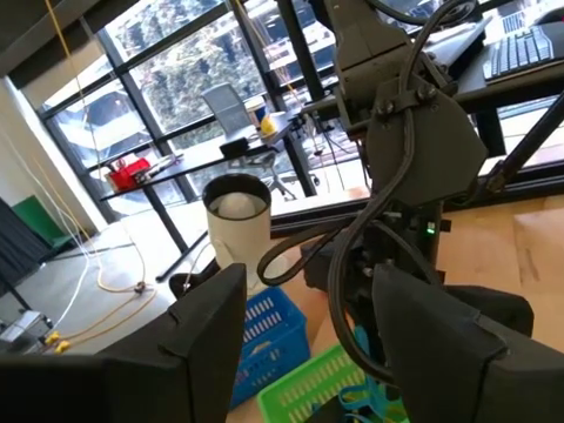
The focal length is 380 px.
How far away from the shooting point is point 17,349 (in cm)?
276.1

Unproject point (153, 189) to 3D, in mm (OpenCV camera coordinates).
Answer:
(-1061, -178, 3103)

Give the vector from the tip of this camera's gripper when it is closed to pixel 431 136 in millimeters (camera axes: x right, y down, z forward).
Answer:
(81, -64, 117)

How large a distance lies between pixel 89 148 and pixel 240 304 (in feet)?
16.088

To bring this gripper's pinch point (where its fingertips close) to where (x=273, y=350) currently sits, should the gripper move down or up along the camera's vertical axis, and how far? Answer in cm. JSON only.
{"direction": "down", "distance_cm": 14.2}

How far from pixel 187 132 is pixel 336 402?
12.711 feet

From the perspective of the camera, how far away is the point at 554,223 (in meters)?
0.510

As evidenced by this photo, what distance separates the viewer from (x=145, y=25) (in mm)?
3543

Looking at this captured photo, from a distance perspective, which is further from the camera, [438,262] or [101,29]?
[101,29]

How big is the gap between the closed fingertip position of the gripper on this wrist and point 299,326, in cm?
35.5

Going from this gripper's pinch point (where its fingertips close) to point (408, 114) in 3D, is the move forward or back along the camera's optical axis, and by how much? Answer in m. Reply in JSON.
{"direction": "forward", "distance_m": 0.122}

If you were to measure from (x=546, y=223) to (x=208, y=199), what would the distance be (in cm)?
48.5

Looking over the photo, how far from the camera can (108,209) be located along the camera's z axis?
4697 millimetres

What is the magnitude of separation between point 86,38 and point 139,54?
552mm

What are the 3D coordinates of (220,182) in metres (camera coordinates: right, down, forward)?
(-0.102, -0.047, 0.624)

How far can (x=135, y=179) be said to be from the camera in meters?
2.704

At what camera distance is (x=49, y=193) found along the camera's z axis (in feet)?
14.904

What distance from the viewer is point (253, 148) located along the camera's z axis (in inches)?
83.55

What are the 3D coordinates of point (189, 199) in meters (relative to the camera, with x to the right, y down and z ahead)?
(-1.016, -0.135, 4.157)

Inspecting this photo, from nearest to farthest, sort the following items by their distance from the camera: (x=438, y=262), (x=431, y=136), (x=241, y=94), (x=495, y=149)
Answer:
(x=431, y=136) → (x=438, y=262) → (x=495, y=149) → (x=241, y=94)

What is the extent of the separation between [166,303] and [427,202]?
261.8 centimetres

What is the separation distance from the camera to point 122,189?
8.974 feet

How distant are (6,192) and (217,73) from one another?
9.488ft

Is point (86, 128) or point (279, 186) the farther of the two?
point (86, 128)

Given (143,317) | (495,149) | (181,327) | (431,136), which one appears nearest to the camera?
(181,327)

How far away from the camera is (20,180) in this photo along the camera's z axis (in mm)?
4366
